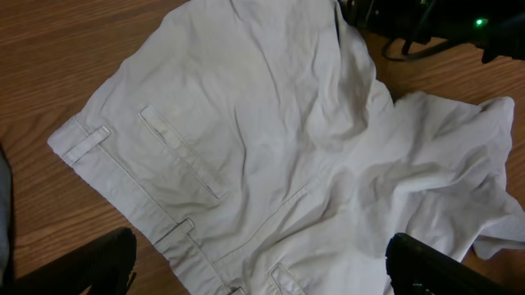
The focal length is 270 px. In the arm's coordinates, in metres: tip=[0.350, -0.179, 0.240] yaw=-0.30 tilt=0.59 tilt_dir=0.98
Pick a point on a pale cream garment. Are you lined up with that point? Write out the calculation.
Pale cream garment: pixel (243, 139)
Spot straight below the gripper: (226, 194)
Error right in the picture ~ 0.020 m
Error up in the picture ~ 0.070 m
Picture right, in the arm's axes = (cos(yaw), sin(yaw)) = (cos(-0.30), sin(-0.30)) = (0.955, -0.296)
Picture up, in the arm's axes = (-sin(yaw), cos(yaw)) = (0.296, 0.955)
Move = error right * picture right + error up * picture up = 0.020 * (0.955, -0.296) + 0.070 * (0.296, 0.955) = (0.040, 0.061) m
Target = tip + move = (0.350, -0.179) + (0.040, 0.061) = (0.390, -0.118) m
Length of the move = sqrt(0.040**2 + 0.061**2) = 0.073 m
Lined up (within 0.02 m)? 0.073 >= 0.02, so no
